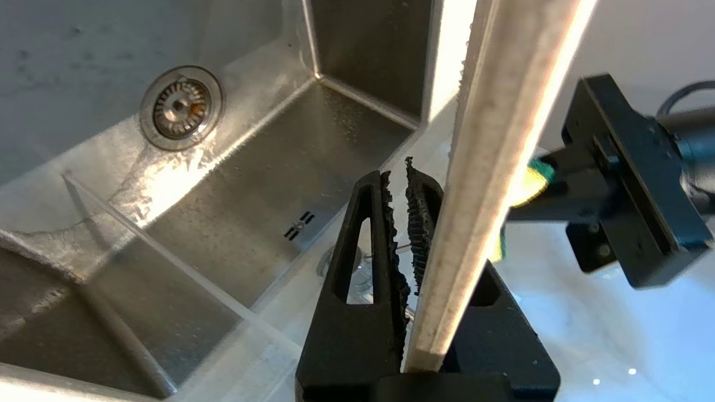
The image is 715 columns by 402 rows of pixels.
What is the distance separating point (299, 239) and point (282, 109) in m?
0.230

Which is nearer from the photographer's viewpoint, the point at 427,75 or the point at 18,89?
the point at 18,89

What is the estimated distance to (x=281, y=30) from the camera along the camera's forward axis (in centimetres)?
56.9

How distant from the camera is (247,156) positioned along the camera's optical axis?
0.602 m

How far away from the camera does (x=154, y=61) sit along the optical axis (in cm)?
44.3

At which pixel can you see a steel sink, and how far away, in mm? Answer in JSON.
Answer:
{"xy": [225, 178], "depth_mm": 583}

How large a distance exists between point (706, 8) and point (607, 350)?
0.463m

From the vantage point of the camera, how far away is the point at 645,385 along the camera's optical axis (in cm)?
51.2

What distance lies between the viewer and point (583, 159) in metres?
0.211

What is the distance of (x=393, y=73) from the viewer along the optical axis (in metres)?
0.585

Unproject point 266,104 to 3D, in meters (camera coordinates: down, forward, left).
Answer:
(-0.152, 0.617, 0.143)

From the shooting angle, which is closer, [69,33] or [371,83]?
[69,33]

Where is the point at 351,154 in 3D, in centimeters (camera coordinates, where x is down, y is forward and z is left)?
(-7.2, 60.5, 0.9)

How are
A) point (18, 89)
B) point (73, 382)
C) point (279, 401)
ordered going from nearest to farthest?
point (73, 382)
point (18, 89)
point (279, 401)

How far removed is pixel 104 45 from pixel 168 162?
170 mm

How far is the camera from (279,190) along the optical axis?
57.5 centimetres

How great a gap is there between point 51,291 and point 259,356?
0.254 m

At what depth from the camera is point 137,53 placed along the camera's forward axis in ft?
1.387
